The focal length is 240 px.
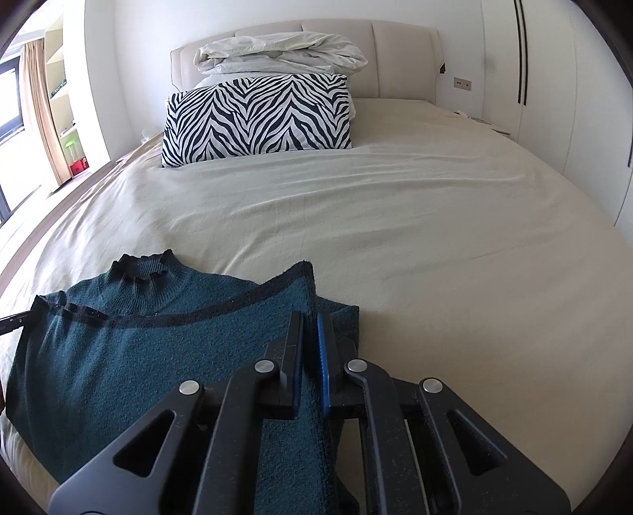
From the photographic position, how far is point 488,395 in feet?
0.42

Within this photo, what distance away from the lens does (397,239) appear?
27.4 centimetres

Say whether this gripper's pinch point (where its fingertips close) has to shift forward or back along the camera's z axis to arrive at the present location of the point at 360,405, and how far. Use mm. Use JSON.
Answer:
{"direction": "back", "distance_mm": 68}

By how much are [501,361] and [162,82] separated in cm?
235.2

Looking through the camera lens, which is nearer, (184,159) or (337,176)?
(337,176)

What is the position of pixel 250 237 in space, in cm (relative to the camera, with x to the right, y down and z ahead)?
(-7.5, -2.1, 30.3)

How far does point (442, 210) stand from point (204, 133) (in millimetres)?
631

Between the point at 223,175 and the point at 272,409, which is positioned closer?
the point at 272,409

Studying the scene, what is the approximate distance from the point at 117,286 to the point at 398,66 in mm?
1904

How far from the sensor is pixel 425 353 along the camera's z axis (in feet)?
0.55

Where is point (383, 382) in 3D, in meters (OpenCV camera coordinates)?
(0.023, 0.040, 0.066)

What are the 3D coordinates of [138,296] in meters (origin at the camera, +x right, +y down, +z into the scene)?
(-0.196, 0.048, 0.228)

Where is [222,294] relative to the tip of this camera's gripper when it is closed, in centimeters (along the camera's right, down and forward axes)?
(-8.0, 0.0, 8.3)

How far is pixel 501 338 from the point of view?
0.526 feet

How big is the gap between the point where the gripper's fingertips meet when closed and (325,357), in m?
0.05

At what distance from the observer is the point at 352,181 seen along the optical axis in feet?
1.29

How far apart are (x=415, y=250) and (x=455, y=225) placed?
0.09 meters

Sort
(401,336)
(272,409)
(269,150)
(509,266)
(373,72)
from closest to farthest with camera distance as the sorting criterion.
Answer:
(272,409) < (401,336) < (509,266) < (269,150) < (373,72)

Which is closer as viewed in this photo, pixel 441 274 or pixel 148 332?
pixel 148 332

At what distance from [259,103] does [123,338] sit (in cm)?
63.7

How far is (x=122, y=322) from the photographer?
199mm

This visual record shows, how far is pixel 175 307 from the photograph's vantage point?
21.1 cm

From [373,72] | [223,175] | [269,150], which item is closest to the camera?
[223,175]

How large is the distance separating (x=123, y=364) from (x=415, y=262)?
309 mm

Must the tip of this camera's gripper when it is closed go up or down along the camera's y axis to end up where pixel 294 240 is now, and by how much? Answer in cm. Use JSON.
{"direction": "up", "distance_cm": 5.3}

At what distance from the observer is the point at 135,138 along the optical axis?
167.4 centimetres

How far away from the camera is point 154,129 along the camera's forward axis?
64.25 inches
